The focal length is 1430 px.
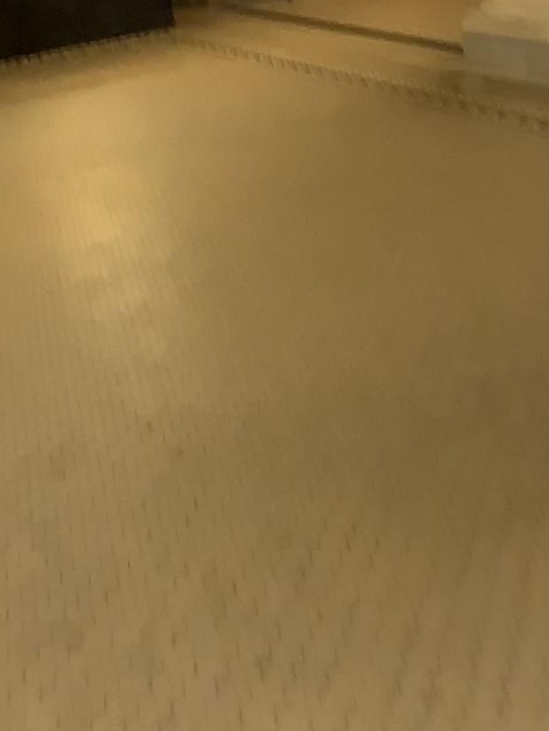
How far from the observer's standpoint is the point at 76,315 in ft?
12.9

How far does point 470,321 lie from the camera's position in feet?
11.9

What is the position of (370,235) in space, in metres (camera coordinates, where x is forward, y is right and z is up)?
(4.28, 0.29, 0.39)

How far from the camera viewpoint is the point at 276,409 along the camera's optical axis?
3259 millimetres

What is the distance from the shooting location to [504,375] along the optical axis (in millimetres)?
3310

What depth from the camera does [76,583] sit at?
266cm

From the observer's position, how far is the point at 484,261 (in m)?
4.00

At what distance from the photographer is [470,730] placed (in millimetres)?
2175

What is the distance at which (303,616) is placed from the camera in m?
2.49

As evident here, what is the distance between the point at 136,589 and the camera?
8.60 feet
